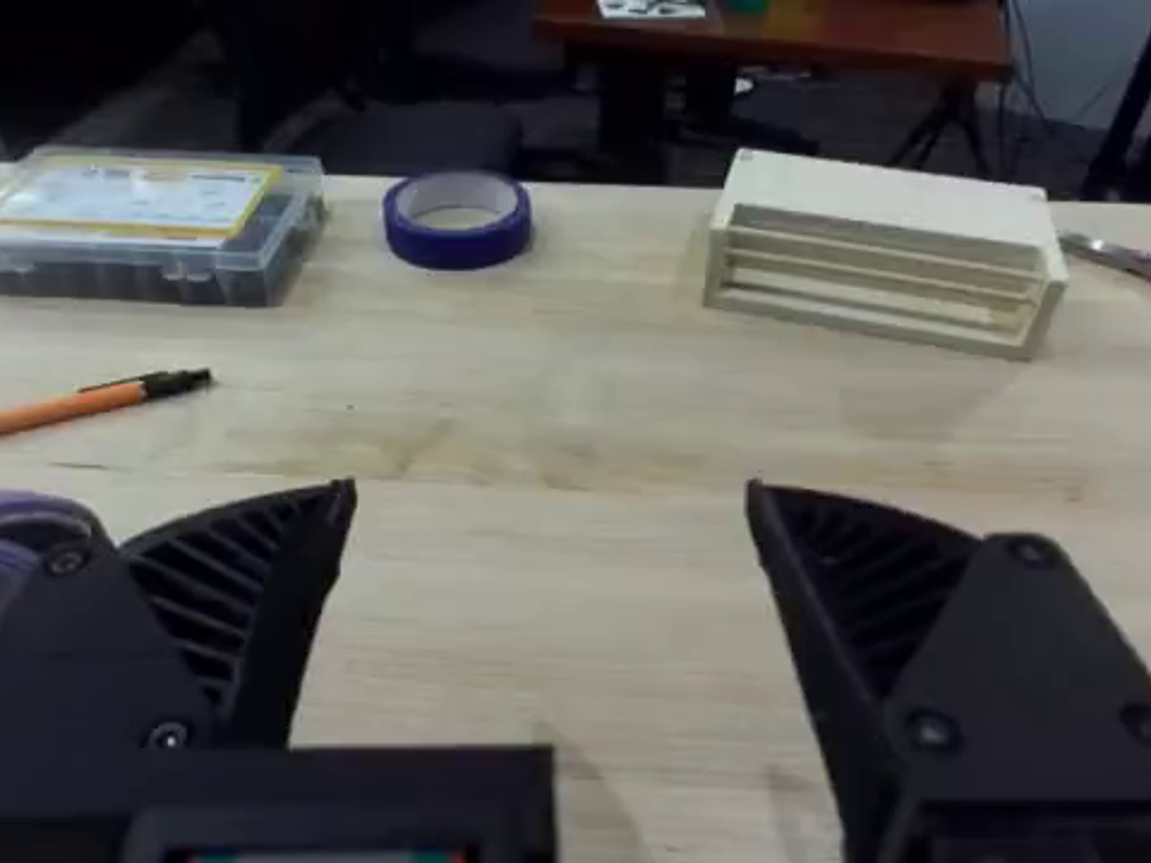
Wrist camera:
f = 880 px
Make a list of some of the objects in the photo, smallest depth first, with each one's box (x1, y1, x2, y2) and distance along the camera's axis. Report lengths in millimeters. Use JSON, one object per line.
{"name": "cream slatted box", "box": [705, 149, 1067, 360], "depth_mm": 488}
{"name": "blue tape roll", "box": [384, 173, 532, 271], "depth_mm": 576}
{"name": "brown wooden desk", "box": [537, 0, 1012, 168], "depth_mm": 1258}

